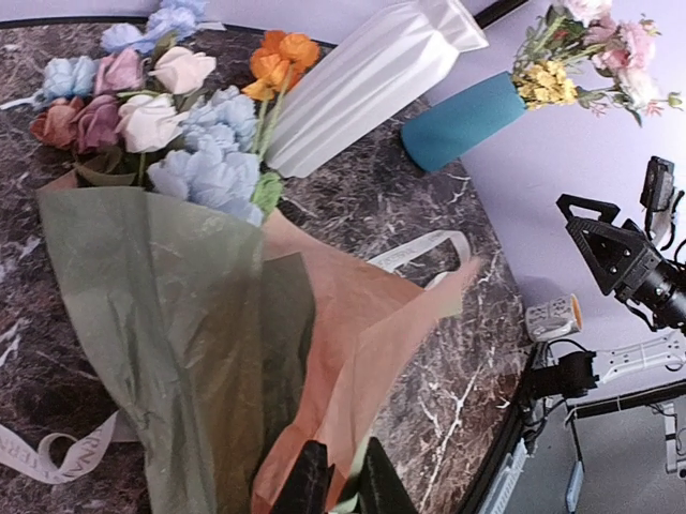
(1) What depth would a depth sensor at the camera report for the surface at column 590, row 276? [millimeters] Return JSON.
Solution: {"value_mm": 718}
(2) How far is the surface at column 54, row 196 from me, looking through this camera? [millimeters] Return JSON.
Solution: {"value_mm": 178}
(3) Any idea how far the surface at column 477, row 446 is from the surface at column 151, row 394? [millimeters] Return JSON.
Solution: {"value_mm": 472}
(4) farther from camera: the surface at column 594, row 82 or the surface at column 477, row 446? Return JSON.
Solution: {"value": "surface at column 594, row 82"}
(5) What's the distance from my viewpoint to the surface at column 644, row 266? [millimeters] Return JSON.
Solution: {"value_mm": 252}
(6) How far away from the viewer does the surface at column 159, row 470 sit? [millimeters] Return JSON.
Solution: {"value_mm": 181}
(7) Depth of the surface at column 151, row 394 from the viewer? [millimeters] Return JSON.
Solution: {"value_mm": 187}
